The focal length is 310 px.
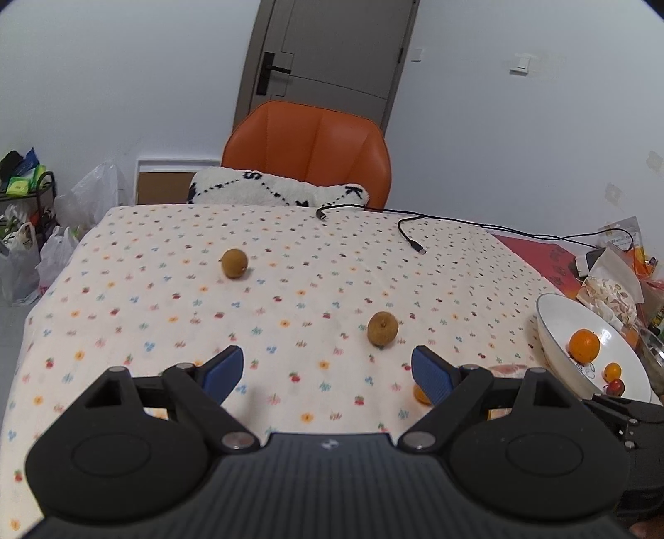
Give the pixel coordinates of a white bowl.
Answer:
(551, 328)

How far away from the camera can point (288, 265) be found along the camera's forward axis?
0.33 meters

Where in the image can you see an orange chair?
(307, 151)

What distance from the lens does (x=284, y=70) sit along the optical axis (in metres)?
1.33

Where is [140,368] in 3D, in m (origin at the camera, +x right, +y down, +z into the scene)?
(-0.125, 0.061, 0.171)

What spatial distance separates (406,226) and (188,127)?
1.35 meters

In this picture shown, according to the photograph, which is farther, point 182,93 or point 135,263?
point 182,93

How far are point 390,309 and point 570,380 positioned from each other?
0.670 ft

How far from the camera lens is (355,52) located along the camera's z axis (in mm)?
1391

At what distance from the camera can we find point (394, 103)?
163.5 cm

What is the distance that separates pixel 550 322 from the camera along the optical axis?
0.32 m

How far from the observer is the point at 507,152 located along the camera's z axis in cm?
100.8

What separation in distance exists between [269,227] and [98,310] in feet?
0.80

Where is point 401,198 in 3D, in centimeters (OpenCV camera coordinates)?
(39.7, -43.6, 165.1)

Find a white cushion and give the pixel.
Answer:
(270, 191)

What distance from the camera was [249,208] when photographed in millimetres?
435

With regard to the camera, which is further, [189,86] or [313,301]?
[189,86]

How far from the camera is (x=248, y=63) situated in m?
1.24

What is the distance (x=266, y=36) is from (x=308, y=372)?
163.6cm

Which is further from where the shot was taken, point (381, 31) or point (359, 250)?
point (381, 31)
